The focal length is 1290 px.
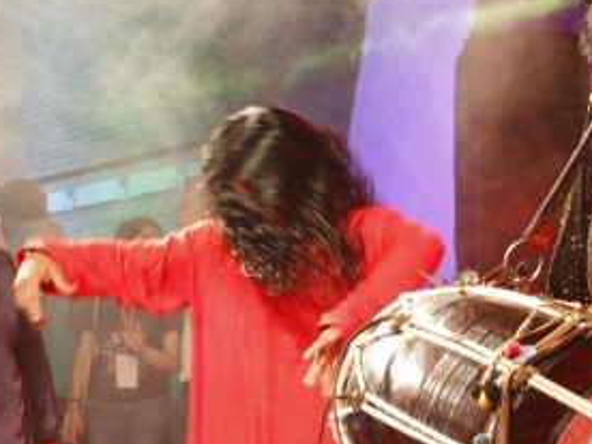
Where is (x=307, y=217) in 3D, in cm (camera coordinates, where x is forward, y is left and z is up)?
(380, -3, 1)

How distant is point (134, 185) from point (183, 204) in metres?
0.69

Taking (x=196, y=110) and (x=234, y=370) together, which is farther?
(x=196, y=110)

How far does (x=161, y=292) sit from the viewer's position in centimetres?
386

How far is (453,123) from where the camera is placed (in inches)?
313

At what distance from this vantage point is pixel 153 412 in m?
6.84

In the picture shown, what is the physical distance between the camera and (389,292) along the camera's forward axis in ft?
11.5

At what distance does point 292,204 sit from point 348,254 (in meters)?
0.22

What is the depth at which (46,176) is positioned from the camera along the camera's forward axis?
318 inches

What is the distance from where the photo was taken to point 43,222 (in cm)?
763

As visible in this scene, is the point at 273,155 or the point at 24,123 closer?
the point at 273,155

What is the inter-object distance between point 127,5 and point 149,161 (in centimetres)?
100

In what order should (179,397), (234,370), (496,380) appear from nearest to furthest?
(496,380), (234,370), (179,397)

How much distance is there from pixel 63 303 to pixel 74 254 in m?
4.05

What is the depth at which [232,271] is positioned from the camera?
3.82 m

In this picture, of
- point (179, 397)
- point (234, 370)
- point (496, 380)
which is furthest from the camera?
point (179, 397)

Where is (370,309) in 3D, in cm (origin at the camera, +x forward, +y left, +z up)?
(339, -19, -23)

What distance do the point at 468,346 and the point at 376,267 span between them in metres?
1.41

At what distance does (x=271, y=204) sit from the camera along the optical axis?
3802 mm

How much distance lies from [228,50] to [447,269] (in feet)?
6.53

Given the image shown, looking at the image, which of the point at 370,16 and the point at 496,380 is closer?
the point at 496,380

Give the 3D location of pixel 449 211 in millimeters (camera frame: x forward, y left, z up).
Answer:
(8183, -975, 68)

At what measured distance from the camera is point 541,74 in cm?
756
